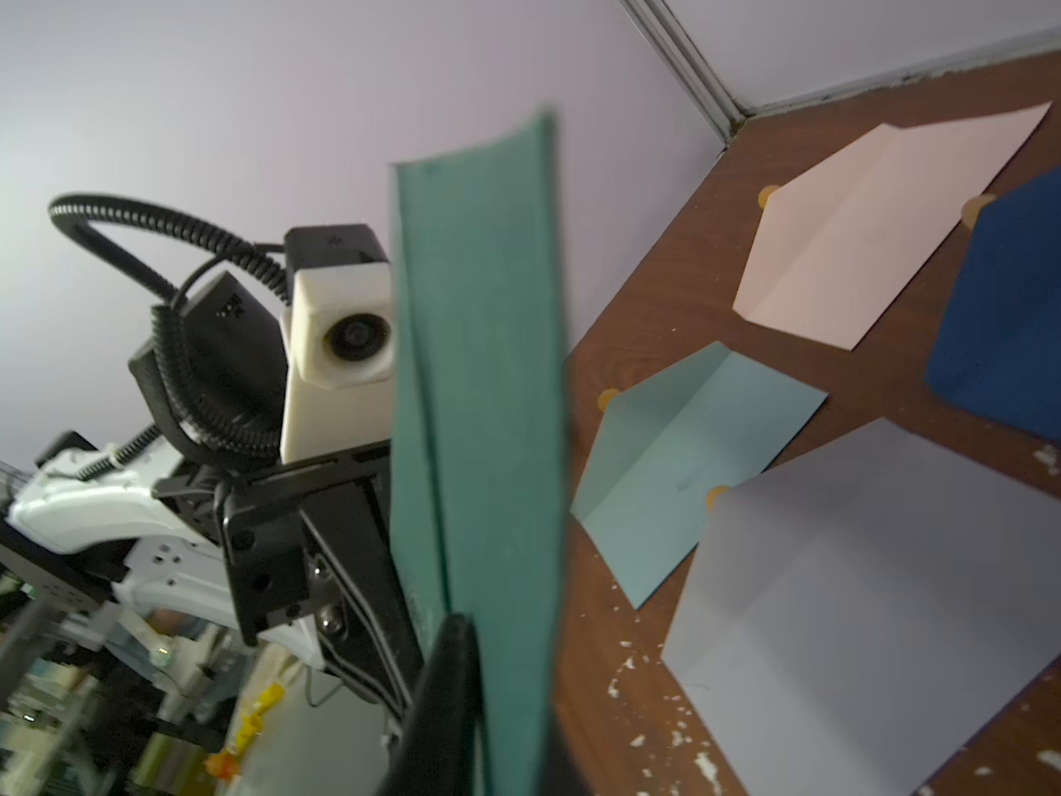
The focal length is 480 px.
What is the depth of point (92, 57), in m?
0.582
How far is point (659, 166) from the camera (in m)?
0.757
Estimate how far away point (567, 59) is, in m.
0.703
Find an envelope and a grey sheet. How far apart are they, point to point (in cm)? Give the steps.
Envelope: pixel (853, 226), depth ≈ 48.3 cm
Grey sheet: pixel (896, 583), depth ≈ 30.4 cm
Offset in the image plane ≈ 28.2 cm
Depth offset = 48.3 - 30.4 = 17.9 cm
Distance = sqrt(offset in the image plane^2 + depth offset^2) = sqrt(28.2^2 + 17.9^2) = 33.4 cm
